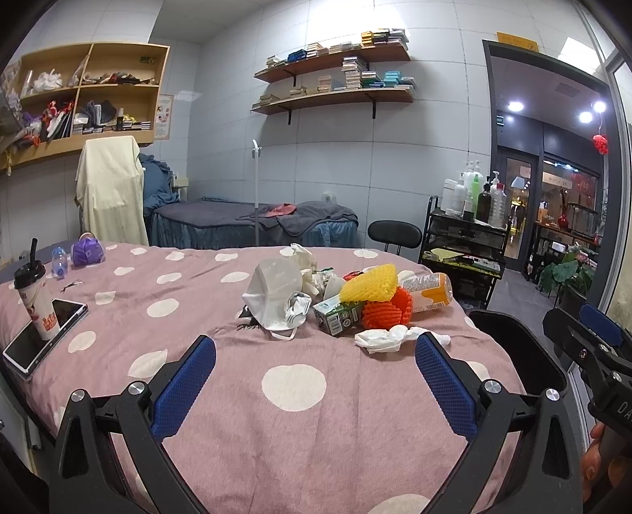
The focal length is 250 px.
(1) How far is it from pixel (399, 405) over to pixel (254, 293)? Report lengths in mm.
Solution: Approx. 251 mm.
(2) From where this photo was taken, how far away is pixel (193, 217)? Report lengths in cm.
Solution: Approx. 149.7 cm.
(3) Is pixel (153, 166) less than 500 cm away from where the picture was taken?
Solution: Yes.
